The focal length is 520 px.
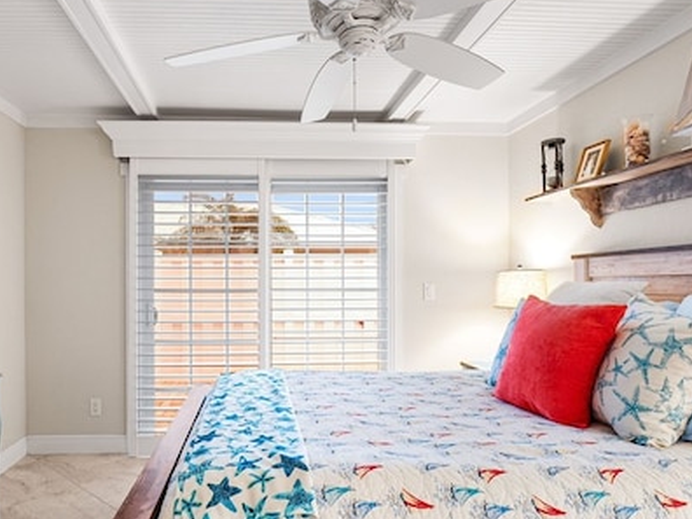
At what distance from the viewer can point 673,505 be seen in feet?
4.56

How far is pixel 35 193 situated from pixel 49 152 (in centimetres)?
31

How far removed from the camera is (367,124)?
12.5 feet

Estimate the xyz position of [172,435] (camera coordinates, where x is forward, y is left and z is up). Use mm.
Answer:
(1800, 642, -653)

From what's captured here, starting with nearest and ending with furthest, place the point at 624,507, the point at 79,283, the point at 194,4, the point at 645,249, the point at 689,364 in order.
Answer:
the point at 624,507 → the point at 689,364 → the point at 194,4 → the point at 645,249 → the point at 79,283

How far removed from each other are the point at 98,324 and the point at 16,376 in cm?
65

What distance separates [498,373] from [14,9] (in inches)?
106

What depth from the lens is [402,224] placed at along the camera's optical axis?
4.02m

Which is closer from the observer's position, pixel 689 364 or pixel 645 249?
pixel 689 364

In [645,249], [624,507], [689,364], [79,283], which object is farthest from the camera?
[79,283]

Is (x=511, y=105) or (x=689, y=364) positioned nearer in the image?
(x=689, y=364)

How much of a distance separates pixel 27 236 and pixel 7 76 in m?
1.14

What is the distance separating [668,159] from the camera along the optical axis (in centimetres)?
252

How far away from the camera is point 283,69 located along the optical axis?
2994mm

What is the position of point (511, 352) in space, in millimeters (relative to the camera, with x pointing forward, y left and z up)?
(2216, -649, -382)

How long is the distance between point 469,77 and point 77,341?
3.03 meters

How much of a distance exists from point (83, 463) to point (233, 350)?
129 cm

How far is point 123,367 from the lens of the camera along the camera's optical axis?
139 inches

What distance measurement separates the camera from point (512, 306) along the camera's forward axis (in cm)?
363

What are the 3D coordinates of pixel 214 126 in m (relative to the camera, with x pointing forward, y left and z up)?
(3.57, 0.93, 0.92)

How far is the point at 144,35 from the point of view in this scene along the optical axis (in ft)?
8.09

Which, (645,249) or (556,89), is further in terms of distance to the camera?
(556,89)

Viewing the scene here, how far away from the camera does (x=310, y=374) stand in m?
2.59
